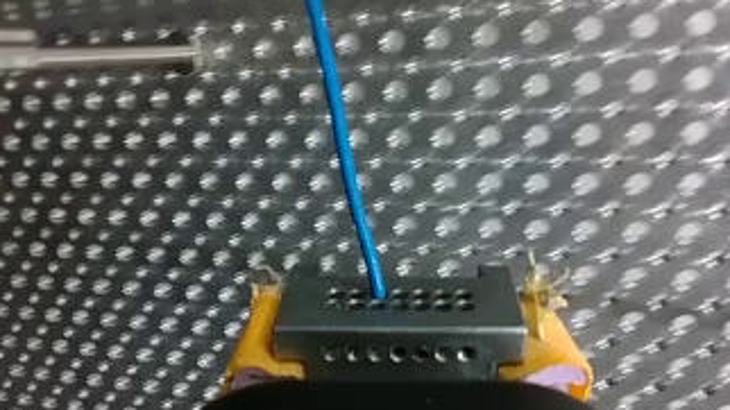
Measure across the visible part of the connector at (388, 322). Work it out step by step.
Physical size ≈ 4.3 cm
Edges: (275, 322), (524, 322)
Size in pixels = 524 - 275 = 249 px
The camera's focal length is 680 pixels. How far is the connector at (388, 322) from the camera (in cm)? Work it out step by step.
Distance = focal length · physical size / size in pixels = 680 · 4.3 / 249 = 11.7 cm
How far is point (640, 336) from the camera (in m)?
0.293
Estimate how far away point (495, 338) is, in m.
0.116
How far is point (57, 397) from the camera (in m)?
0.417
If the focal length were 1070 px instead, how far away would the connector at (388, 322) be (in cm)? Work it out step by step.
Distance = focal length · physical size / size in pixels = 1070 · 4.3 / 249 = 18.5 cm
